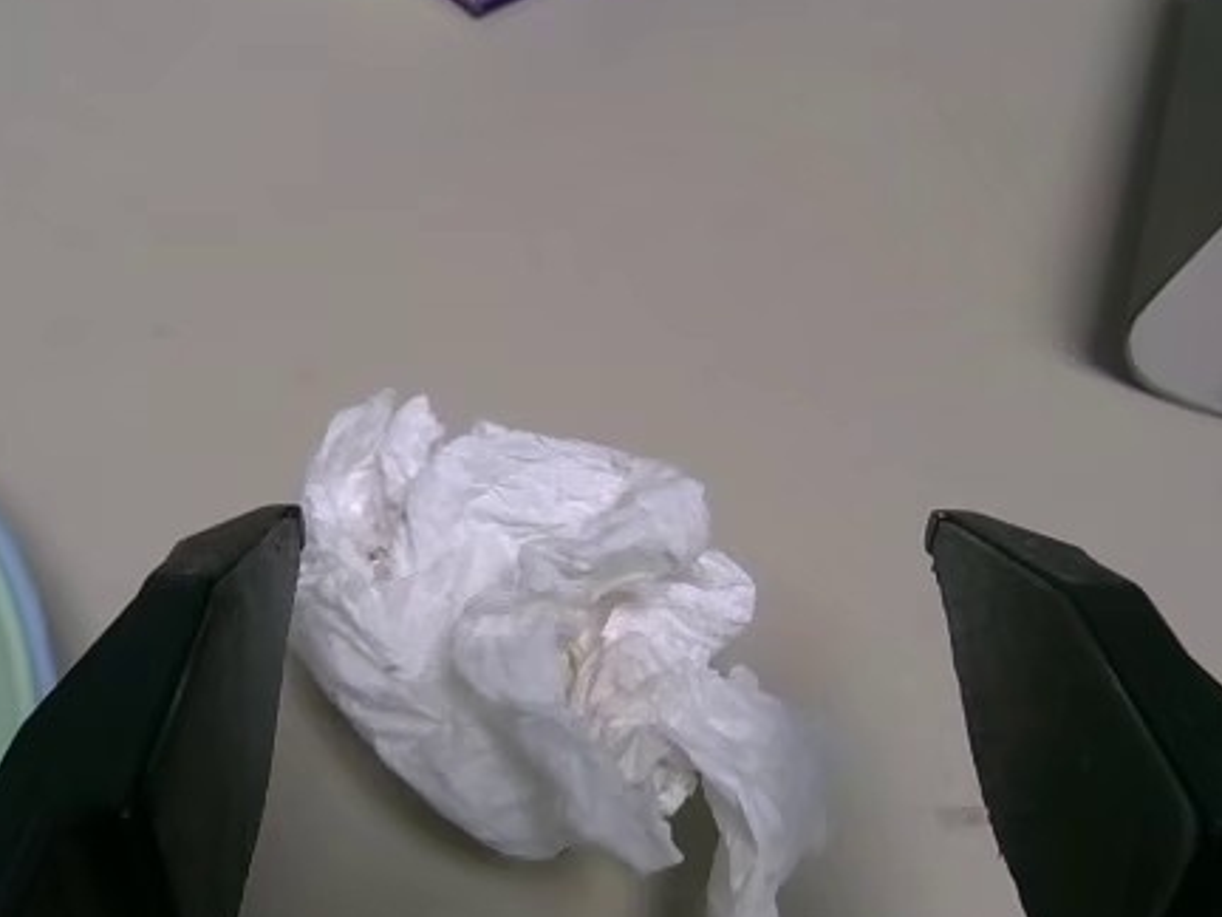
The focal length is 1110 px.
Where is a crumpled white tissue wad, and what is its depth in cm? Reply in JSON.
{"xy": [555, 655], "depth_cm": 14.5}
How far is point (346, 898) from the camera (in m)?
0.157
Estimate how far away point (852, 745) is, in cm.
17.1
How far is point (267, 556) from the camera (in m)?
0.112
